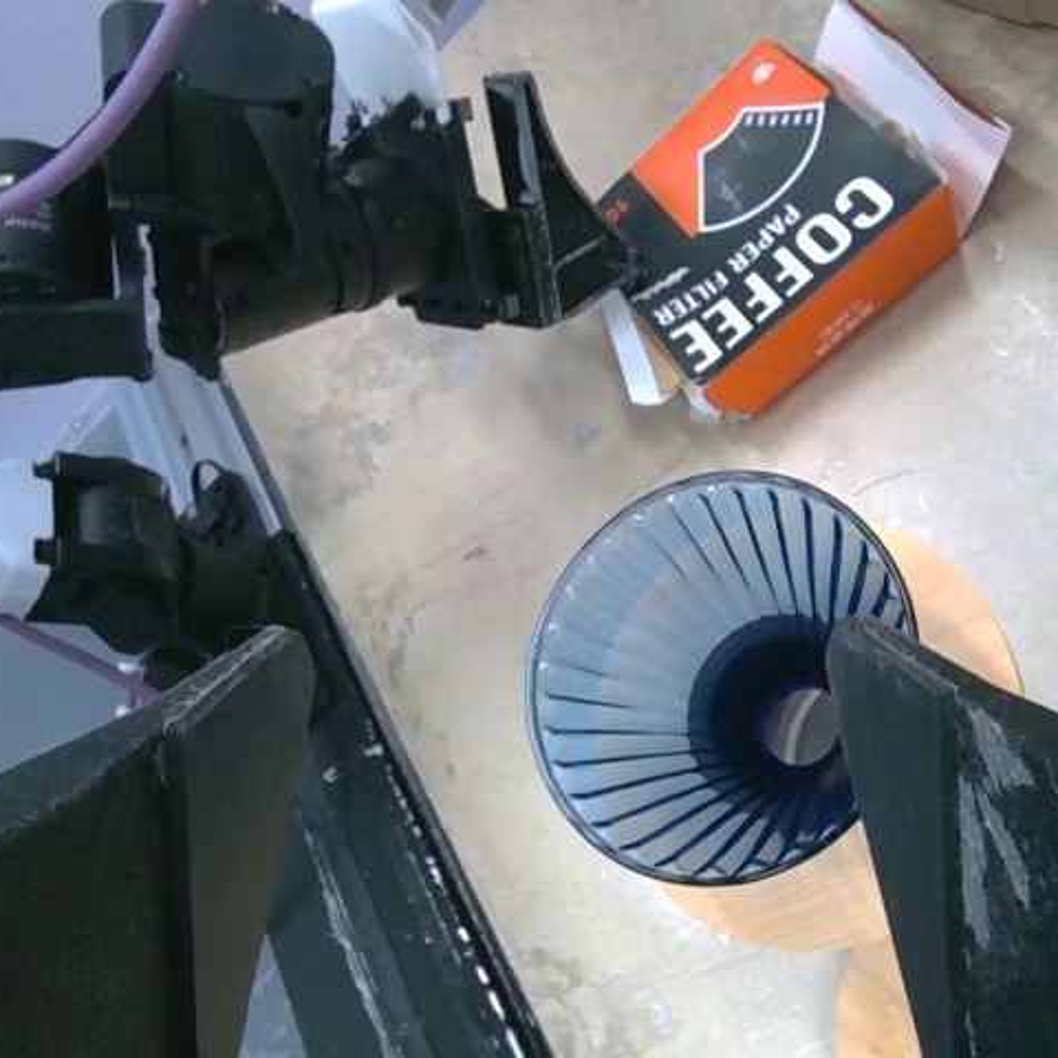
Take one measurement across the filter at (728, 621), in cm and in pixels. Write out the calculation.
True size ≈ 9.5 cm
Endpoints: (648, 876), (775, 477)
Size in the image = sqrt((775 - 648)^2 + (876 - 477)^2) = 419 px
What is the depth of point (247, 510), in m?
0.616
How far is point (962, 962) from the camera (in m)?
0.098
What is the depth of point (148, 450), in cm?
69.6
